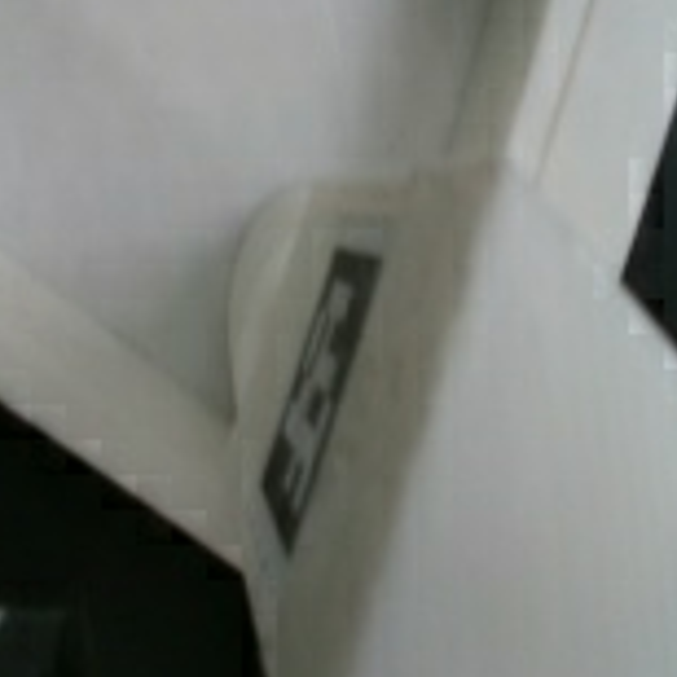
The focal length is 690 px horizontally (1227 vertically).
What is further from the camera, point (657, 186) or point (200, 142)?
point (657, 186)

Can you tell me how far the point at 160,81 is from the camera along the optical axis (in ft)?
0.46

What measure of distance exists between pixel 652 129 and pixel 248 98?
79mm

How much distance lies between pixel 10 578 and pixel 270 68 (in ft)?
0.27

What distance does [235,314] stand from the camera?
0.14 m

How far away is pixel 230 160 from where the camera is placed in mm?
146

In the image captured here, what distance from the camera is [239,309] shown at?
0.452 feet

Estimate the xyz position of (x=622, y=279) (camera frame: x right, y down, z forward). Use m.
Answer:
(0.068, -0.008, 0.169)

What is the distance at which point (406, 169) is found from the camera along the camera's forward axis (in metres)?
0.15

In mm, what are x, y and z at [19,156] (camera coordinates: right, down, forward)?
(-64, -21, 138)

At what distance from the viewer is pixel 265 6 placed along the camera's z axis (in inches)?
5.63

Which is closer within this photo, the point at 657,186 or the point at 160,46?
the point at 160,46

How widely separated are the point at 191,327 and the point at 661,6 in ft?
0.33

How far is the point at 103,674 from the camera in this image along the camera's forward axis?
6.18 inches

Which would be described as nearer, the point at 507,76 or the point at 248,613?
the point at 507,76

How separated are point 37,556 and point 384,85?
0.310ft

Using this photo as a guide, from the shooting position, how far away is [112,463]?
0.431 ft

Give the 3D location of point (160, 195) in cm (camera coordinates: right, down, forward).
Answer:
(-3.7, -1.7, 14.4)

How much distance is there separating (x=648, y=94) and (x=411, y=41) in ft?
0.15

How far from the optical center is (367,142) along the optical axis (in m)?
0.15

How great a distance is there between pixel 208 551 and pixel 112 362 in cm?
3.3
